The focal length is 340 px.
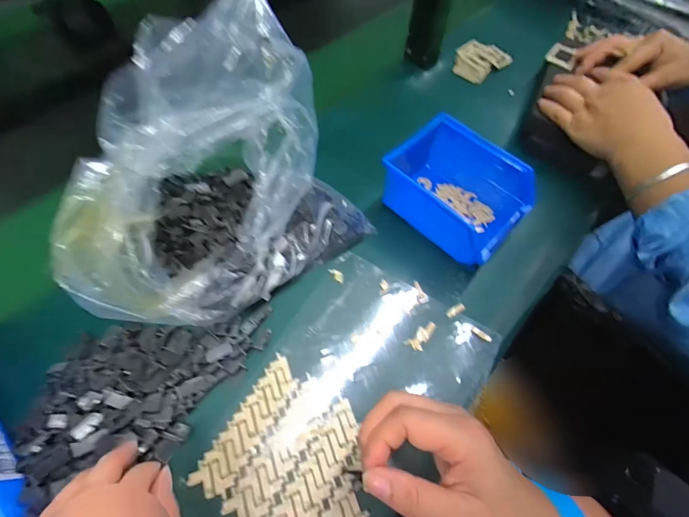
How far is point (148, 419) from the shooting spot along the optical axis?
0.27m

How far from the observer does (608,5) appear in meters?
0.57

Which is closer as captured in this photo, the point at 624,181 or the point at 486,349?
the point at 486,349

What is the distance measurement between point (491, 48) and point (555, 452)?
0.81 m

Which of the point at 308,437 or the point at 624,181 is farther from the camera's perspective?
the point at 624,181

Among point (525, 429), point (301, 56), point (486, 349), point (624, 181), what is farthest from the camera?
point (525, 429)

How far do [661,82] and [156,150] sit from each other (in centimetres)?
57.4

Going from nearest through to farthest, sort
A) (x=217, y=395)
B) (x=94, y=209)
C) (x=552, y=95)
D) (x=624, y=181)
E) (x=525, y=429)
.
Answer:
(x=94, y=209) → (x=217, y=395) → (x=624, y=181) → (x=552, y=95) → (x=525, y=429)

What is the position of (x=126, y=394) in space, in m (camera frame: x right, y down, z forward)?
(-0.177, 0.110, 0.273)

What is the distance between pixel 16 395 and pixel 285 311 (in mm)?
229

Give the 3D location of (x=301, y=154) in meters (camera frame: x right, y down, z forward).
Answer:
(-0.034, -0.084, 0.272)

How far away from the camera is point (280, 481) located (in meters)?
0.27

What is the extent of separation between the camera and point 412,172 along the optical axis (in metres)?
0.41

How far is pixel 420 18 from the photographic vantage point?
0.46m

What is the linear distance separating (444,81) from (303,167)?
1.183 feet

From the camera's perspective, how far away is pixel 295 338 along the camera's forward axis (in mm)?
318

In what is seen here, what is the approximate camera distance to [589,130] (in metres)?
0.38

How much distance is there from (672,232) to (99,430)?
19.57 inches

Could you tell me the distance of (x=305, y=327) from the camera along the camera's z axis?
1.062ft

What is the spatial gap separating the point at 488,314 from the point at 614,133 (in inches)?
9.41

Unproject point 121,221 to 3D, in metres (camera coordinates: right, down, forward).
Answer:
(-0.181, -0.030, 0.273)

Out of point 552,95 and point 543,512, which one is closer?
point 543,512

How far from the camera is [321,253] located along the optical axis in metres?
0.35
